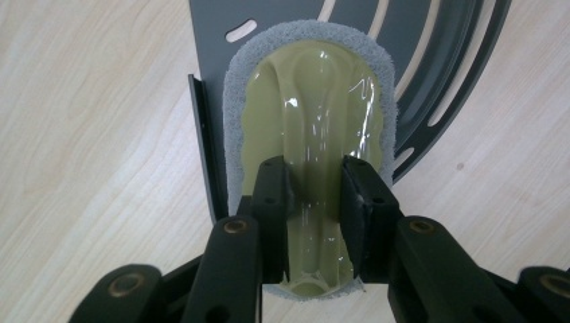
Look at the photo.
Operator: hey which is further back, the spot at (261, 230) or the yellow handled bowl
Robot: not in this picture
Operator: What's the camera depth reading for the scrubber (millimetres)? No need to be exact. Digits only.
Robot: 97
